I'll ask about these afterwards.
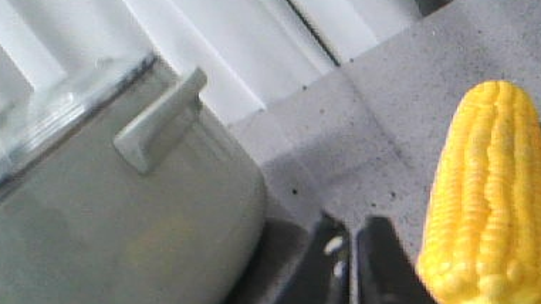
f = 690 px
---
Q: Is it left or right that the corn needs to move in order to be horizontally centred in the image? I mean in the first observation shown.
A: left
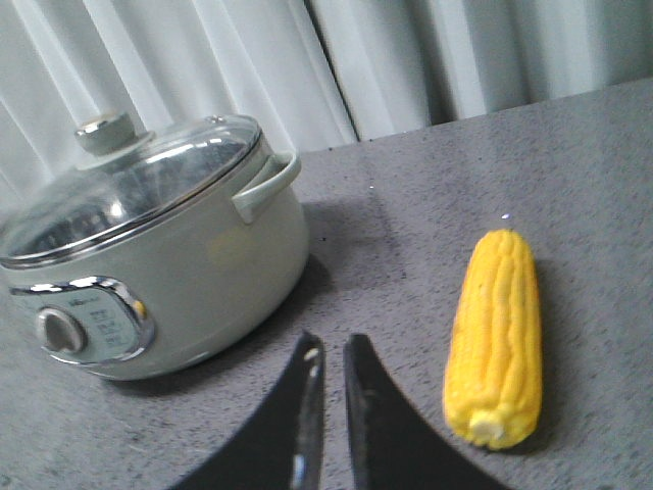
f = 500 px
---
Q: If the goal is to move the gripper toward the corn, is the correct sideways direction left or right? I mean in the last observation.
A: right
